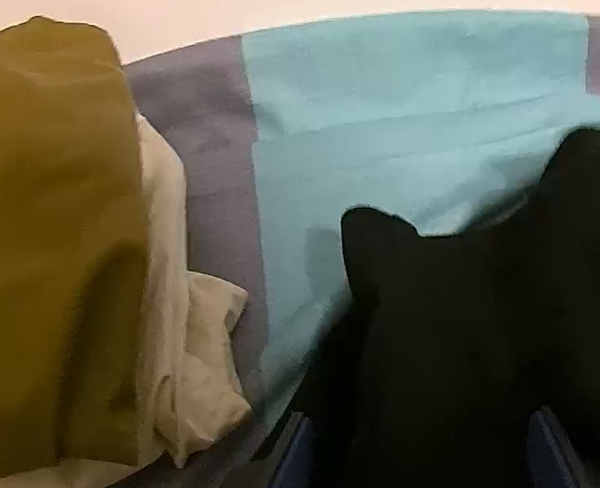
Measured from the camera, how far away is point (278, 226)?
0.740 feet

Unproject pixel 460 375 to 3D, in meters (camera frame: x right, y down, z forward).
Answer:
(0.043, 0.036, 0.123)

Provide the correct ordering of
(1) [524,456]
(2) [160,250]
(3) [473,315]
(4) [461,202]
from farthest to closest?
(4) [461,202] → (2) [160,250] → (3) [473,315] → (1) [524,456]

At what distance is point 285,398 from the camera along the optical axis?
16.1 cm

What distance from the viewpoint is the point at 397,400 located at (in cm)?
12.2

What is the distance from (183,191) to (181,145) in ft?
0.323

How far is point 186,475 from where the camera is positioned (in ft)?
0.479

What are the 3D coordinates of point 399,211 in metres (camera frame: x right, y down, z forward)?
(0.046, -0.016, 0.220)

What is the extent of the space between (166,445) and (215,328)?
4.6 cm

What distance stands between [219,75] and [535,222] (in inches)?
9.26

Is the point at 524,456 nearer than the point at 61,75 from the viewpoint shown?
Yes

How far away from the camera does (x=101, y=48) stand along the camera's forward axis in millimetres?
250

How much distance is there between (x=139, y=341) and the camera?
0.126 m

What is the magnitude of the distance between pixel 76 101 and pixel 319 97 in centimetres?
17.3

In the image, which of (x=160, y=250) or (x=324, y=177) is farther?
(x=324, y=177)

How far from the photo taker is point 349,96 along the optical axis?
314mm

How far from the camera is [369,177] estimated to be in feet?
0.789
